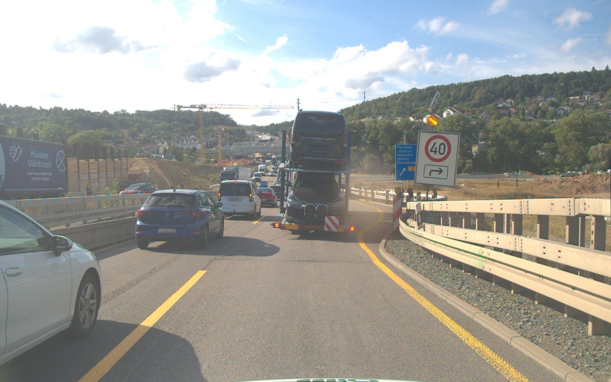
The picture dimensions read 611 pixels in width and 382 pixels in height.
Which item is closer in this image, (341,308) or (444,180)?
(341,308)

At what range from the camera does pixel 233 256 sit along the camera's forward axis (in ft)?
38.4

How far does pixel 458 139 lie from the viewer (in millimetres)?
15672

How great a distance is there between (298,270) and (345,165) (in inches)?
283

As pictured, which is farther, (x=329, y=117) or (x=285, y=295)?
(x=329, y=117)

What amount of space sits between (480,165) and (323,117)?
496 centimetres

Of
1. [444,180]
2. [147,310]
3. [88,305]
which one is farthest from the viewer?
[444,180]

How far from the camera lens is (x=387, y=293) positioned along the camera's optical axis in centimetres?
782

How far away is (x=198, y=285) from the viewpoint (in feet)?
27.3

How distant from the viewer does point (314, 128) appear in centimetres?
1589

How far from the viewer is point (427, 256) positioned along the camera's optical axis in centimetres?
1112

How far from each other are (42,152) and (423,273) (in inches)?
1171

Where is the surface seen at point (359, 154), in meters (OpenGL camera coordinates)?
(1.55, 1.00, -16.22)

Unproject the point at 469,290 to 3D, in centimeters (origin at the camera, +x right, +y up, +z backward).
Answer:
(236, -144, -763)

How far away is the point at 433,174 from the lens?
15935 millimetres

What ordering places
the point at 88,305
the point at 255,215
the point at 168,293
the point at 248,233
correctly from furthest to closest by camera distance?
the point at 255,215 → the point at 248,233 → the point at 168,293 → the point at 88,305

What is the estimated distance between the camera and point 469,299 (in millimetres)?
7041

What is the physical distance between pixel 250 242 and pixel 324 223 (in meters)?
3.16

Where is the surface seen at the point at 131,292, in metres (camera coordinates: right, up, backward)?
(-2.60, -1.45, -7.49)

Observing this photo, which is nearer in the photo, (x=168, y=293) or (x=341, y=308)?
(x=341, y=308)

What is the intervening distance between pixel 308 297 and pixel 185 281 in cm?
240

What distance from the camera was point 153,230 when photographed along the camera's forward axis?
11.8 m

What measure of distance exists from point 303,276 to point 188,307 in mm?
2706
